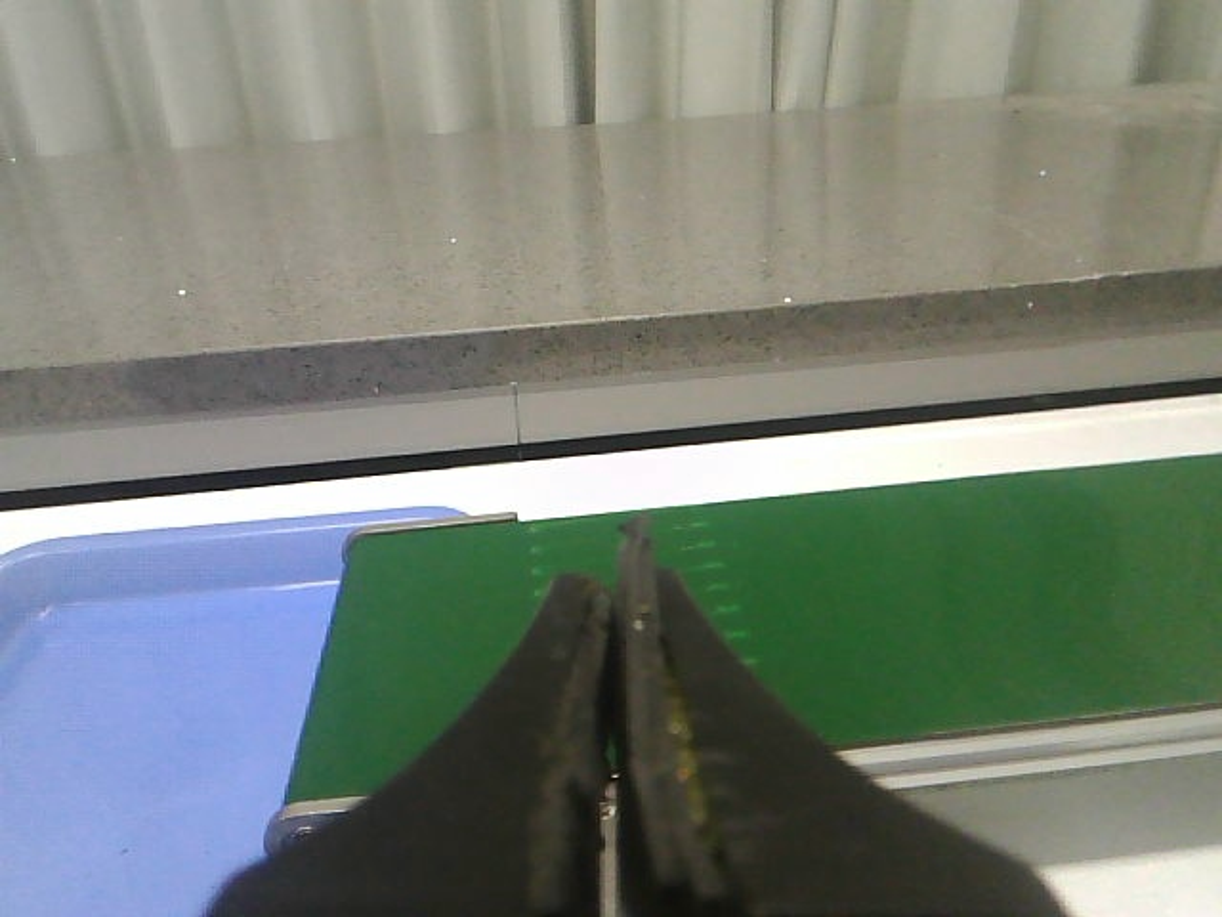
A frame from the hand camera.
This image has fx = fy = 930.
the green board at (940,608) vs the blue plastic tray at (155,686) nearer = The green board.
